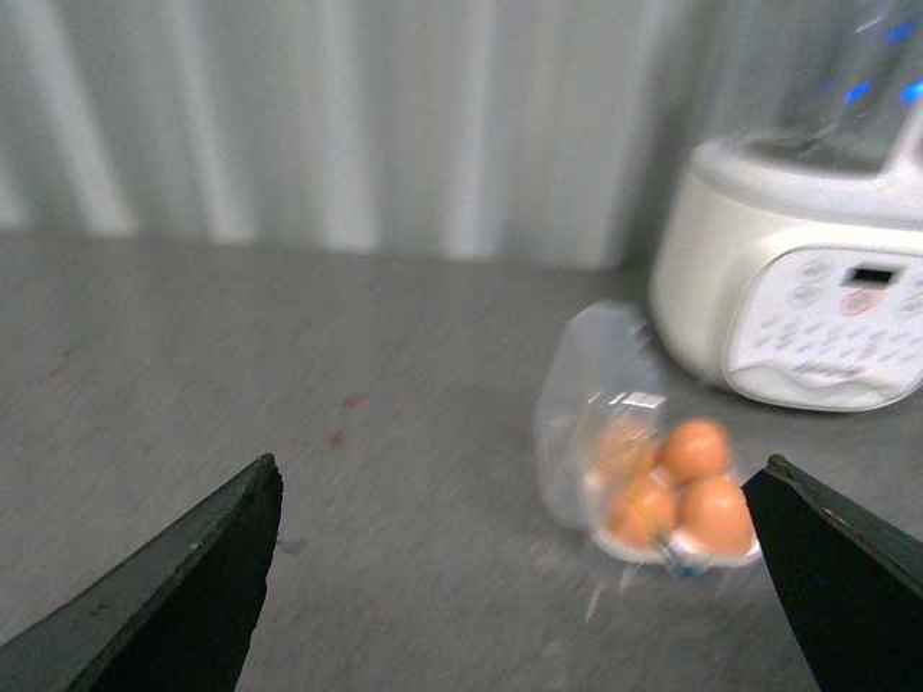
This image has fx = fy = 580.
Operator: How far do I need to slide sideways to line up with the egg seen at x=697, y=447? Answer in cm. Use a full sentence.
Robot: Lining my fingers up with the egg seen at x=697, y=447 takes a sideways move of 13.3 centimeters right.
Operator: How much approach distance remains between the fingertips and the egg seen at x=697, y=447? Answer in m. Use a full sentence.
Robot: Only counting the approach direction, the egg seen at x=697, y=447 is forward of the fingertip plane by 0.192 meters.
